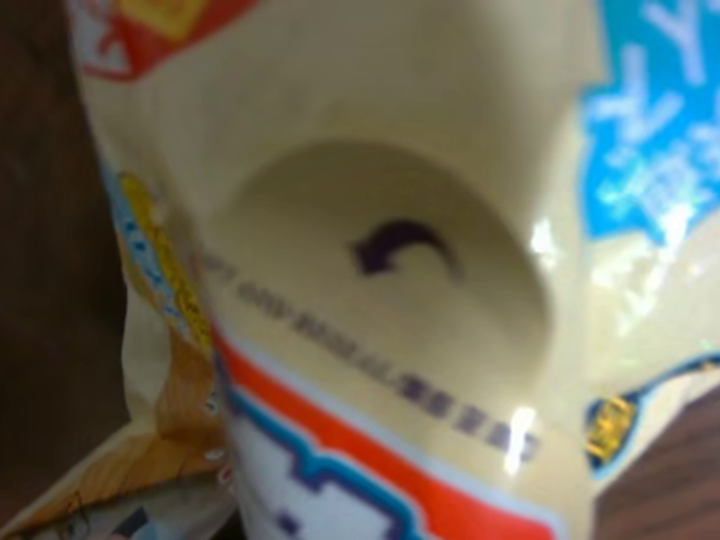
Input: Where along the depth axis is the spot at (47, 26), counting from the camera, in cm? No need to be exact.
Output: around 10 cm
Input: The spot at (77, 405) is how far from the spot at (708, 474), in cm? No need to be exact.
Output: around 16 cm
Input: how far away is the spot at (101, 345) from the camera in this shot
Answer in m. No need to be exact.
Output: around 0.13 m
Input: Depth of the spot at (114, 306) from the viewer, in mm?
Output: around 120 mm
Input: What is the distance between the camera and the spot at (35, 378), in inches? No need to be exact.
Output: around 5 in
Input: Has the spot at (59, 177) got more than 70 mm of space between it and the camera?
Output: yes
